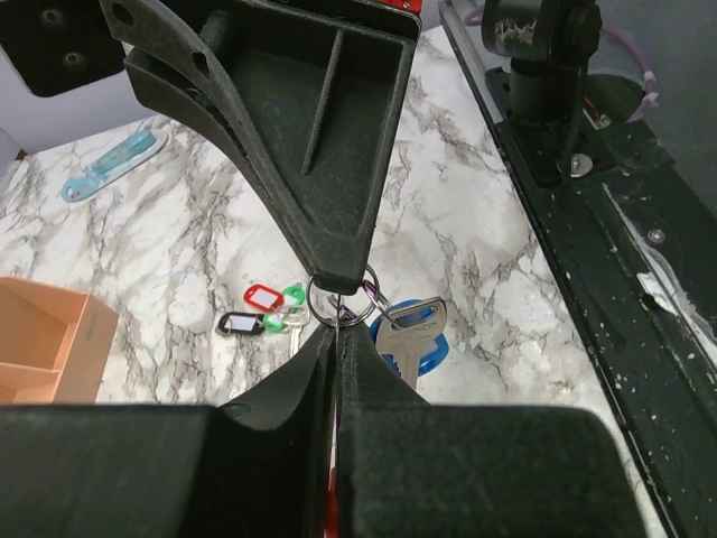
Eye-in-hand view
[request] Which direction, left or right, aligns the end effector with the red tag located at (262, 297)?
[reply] left
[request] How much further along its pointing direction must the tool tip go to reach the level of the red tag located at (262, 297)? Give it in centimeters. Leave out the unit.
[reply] 16.5
